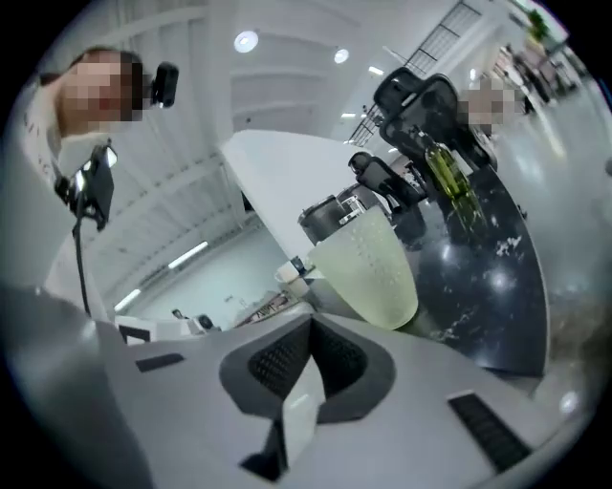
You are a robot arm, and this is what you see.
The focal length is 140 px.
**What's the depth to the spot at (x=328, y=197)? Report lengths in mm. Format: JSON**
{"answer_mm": 1682}

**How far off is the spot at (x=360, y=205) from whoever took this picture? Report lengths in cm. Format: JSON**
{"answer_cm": 62.3}

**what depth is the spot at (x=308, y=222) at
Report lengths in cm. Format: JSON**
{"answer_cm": 163.7}

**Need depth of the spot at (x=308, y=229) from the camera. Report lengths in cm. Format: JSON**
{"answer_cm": 168.2}

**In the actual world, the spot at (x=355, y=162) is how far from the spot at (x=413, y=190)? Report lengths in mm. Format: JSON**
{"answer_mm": 590}

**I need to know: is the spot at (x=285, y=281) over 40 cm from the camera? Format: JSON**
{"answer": true}

